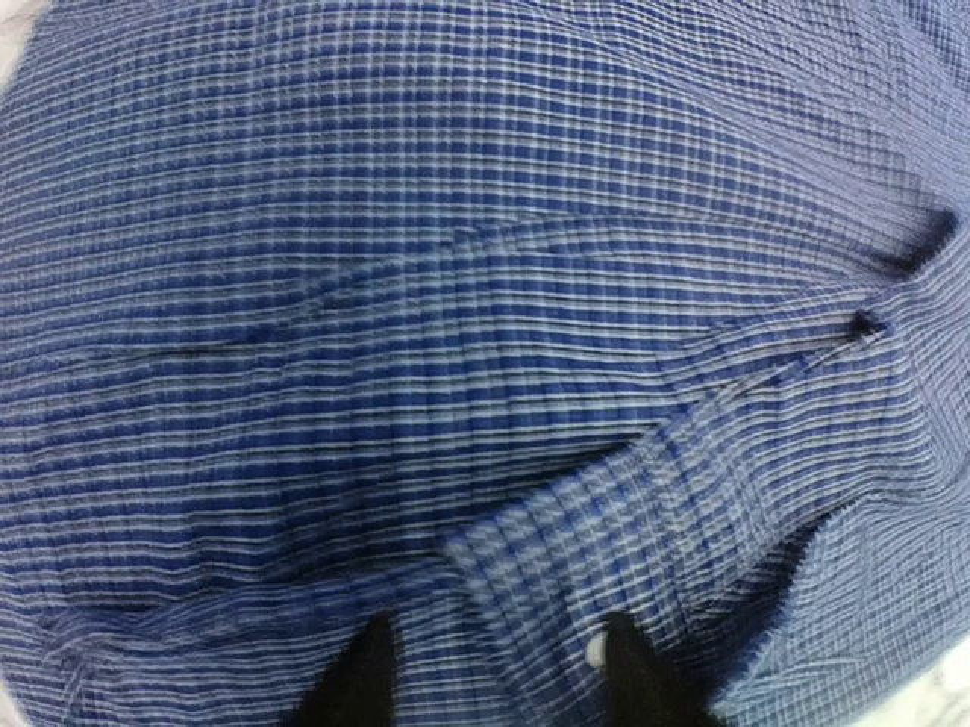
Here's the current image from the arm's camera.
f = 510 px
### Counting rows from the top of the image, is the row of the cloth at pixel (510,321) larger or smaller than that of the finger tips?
The row number is smaller for the cloth at pixel (510,321).

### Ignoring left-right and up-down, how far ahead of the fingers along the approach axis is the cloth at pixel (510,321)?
Estimated 5.9 cm.

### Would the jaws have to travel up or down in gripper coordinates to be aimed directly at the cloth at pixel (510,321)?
It's up in the gripper's frame.

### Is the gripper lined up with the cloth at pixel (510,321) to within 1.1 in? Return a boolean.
false

